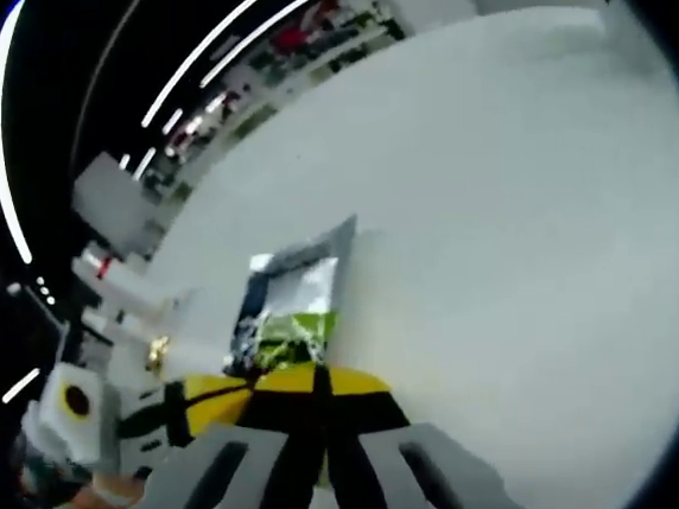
(1) For this image, determine the depth of the spot at (527, 216).
1: 0.085 m
2: 0.128 m
Solution: 2
(2) the spot at (484, 352) vs the spot at (372, 336), which is further away
1: the spot at (484, 352)
2: the spot at (372, 336)
Solution: 2
(3) Range to the spot at (226, 319)?
1: 0.442 m
2: 0.244 m
3: 1.454 m
4: 0.801 m
Solution: 2
(4) how far away is the spot at (353, 48) from the camera in this shot
1: 1.758 m
2: 0.812 m
Solution: 1
(5) Looking at this photo, is the spot at (175, 240) farther from the camera than the spot at (420, 100)?
1: No
2: Yes
Solution: 2
(6) Between the spot at (372, 336) and the spot at (420, 100), what's the distance?
1: 0.098 m
2: 0.177 m
3: 0.320 m
4: 0.054 m
Solution: 3
(7) If I drew a straight line from the spot at (226, 319) to the spot at (175, 240), how long would it be?
1: 0.566 m
2: 1.215 m
Solution: 1
(8) Compute the norm of the vector from the spot at (484, 352) to the spot at (527, 216).
1: 0.423 m
2: 0.196 m
3: 0.091 m
4: 0.042 m
Solution: 3
